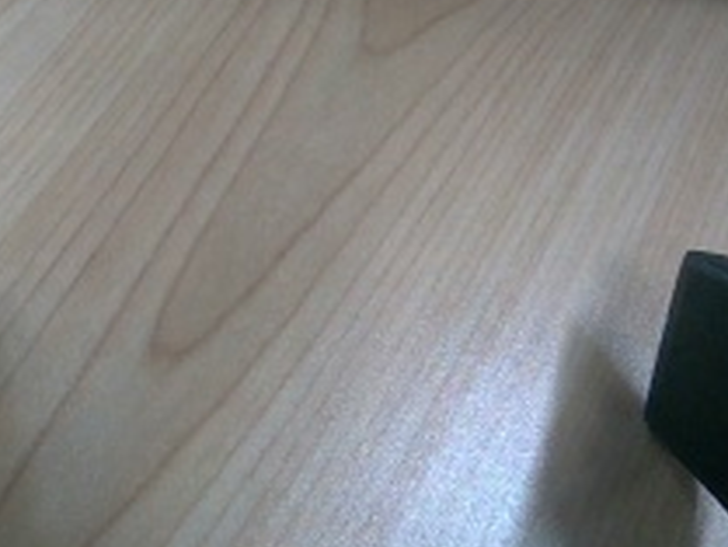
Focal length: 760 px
[request] What depth would a depth sensor at the camera report for the spot at [15, 353]? Roughly is fine.
[reply] 92 mm
[request] Check the photo: how much farther is the spot at [722, 71] than the spot at [113, 339]? Roughly is fine.
[reply] 36 mm
[request] Range to the spot at [548, 315]? Roughly is fine.
[reply] 108 mm
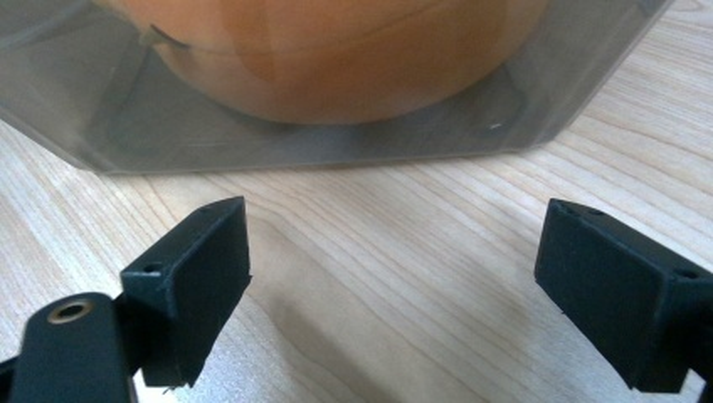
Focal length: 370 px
[request] What depth would a depth sensor at the camera report for the spot at [407, 252]? Roughly is fine.
[reply] 117 mm
[request] Check the photo: how much farther is the spot at [538, 98] than the spot at [661, 313]? Roughly is fine.
[reply] 46 mm
[request] Range to the spot at [475, 343]? Roughly is fine.
[reply] 102 mm
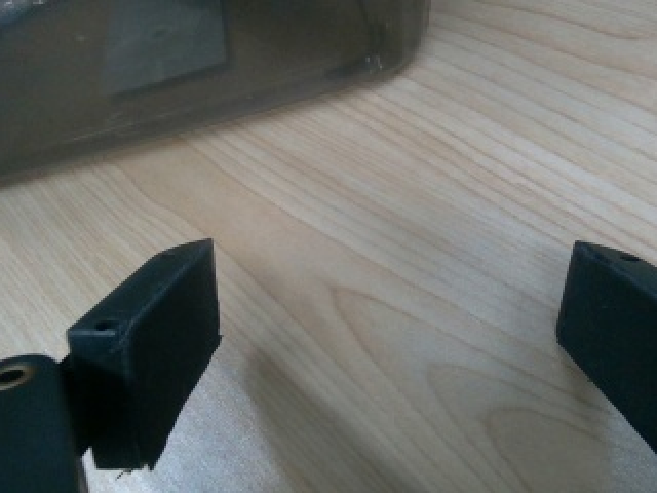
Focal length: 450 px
[request] What depth would a depth sensor at the camera report for the spot at [308, 251]? Roughly is fine.
[reply] 123 mm
[request] Check the photo: how much farther is the spot at [596, 25] than the spot at [612, 368]? Roughly is fine.
[reply] 74 mm
[request] Range to the spot at [296, 450]? Roughly is fine.
[reply] 97 mm
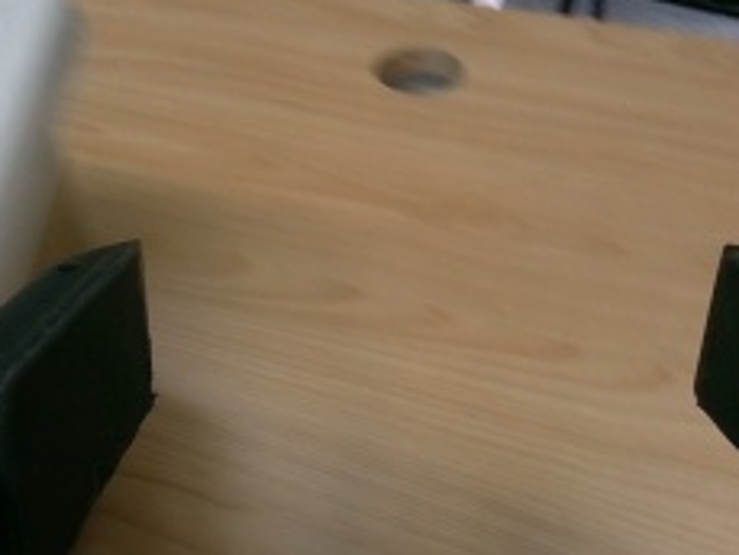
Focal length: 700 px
[request] What depth would a depth sensor at the camera report for the spot at [695, 117]? Roughly is fine.
[reply] 353 mm
[request] Check the photo: how much farther is the spot at [272, 266] than the spot at [121, 269]? Roughly is fine.
[reply] 205 mm
[request] Range to the spot at [266, 385]? Roughly is fine.
[reply] 252 mm
